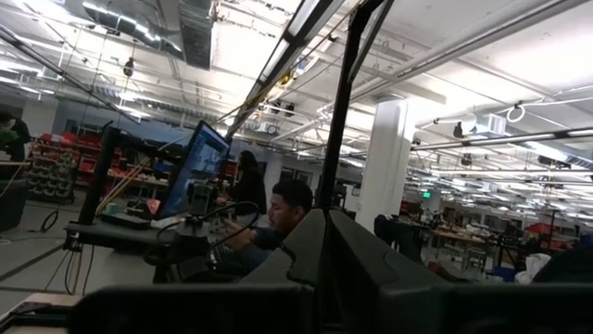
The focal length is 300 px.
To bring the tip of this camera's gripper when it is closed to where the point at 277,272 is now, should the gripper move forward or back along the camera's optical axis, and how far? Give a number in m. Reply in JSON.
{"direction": "back", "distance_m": 0.047}

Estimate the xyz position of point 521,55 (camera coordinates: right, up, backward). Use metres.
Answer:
(2.139, 1.103, -2.867)

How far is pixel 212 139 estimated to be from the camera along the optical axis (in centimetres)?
144.2

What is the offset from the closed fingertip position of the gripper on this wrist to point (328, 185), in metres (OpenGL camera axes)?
(0.078, -0.027, -0.802)

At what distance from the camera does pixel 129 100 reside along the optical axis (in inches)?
195.02

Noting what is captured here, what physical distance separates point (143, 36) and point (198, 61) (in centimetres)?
65.7

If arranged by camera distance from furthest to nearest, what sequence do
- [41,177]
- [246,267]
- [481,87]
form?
[41,177] > [481,87] > [246,267]

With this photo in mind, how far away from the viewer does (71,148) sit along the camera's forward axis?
4721mm

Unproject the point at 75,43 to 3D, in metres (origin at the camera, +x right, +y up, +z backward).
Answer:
(-3.241, 1.830, -4.304)

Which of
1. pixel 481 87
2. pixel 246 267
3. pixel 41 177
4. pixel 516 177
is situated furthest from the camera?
pixel 516 177

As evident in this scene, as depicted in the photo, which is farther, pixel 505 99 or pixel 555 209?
pixel 555 209

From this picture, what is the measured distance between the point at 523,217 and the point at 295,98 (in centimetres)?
443.0

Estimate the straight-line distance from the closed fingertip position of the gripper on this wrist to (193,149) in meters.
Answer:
1.227

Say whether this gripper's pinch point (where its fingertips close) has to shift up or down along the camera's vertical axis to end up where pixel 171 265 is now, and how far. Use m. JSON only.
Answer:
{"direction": "down", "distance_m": 0.168}

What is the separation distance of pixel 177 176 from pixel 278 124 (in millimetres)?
4184

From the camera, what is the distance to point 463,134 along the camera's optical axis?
4.292m

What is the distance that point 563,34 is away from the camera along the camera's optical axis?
2495 millimetres

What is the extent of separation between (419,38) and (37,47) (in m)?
5.353

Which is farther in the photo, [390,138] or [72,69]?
[72,69]

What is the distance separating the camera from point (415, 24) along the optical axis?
2.802 m

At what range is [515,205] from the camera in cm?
535.7

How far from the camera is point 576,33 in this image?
2462mm

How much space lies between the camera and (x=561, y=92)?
3.263 metres

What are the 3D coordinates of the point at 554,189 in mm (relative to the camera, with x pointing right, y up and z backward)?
(4311, -338, -5023)

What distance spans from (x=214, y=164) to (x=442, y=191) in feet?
16.126

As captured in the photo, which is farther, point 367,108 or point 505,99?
point 367,108

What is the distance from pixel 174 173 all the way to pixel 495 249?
4.802 metres
